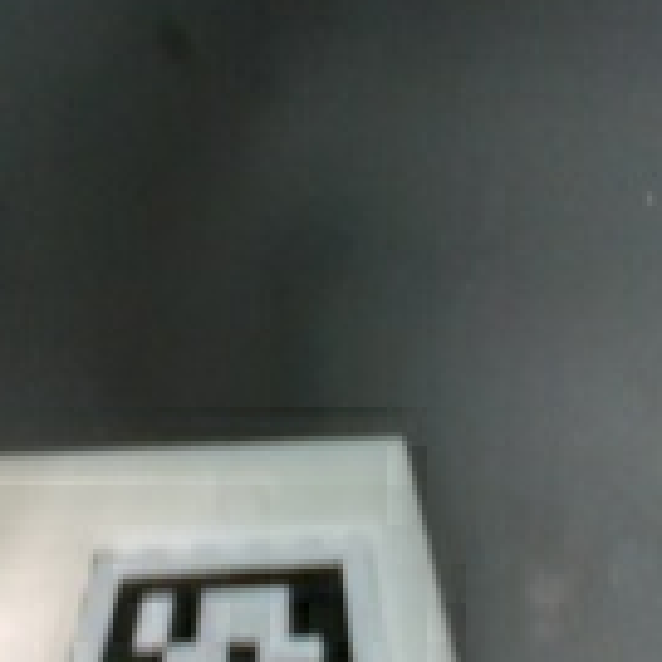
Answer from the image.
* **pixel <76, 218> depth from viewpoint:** 0.135 m
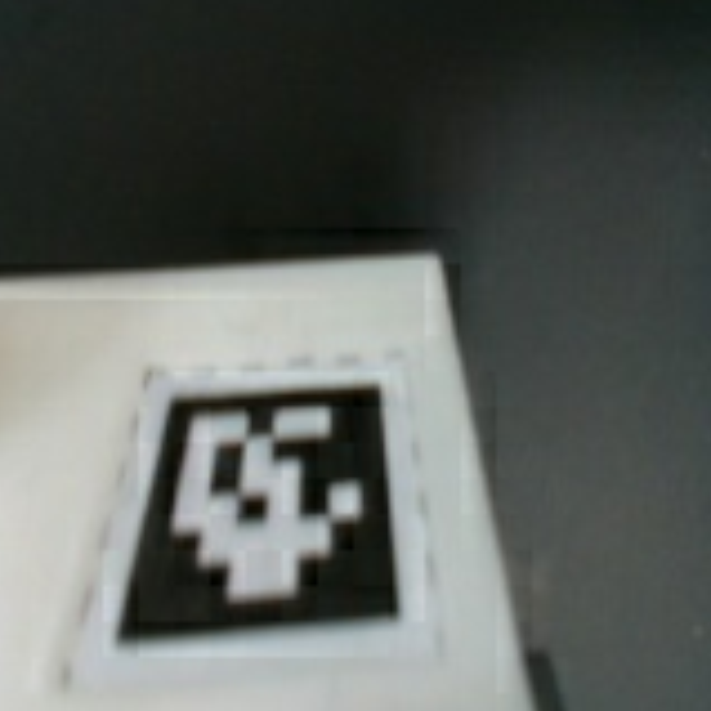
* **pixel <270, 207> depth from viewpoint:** 0.101 m
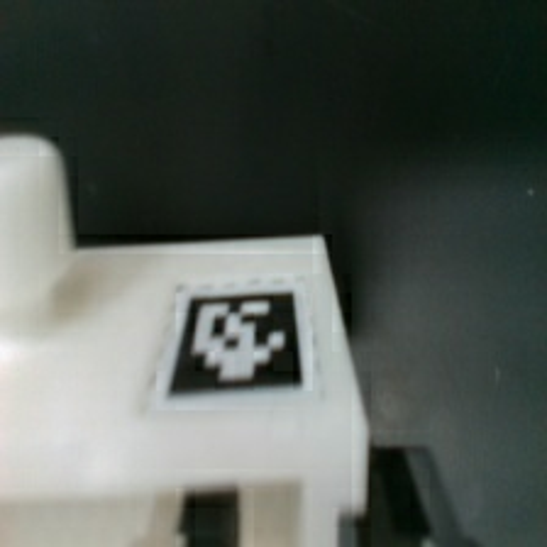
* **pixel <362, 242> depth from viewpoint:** 0.091 m
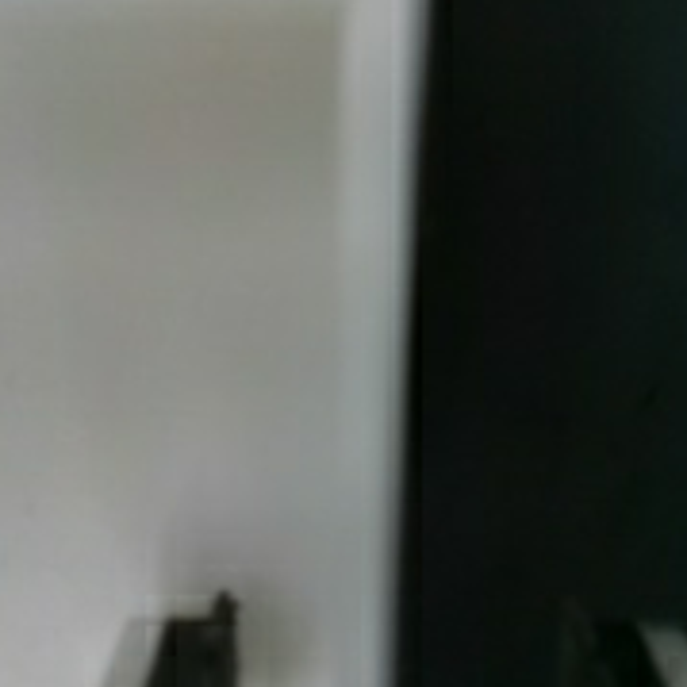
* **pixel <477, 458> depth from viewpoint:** 0.199 m
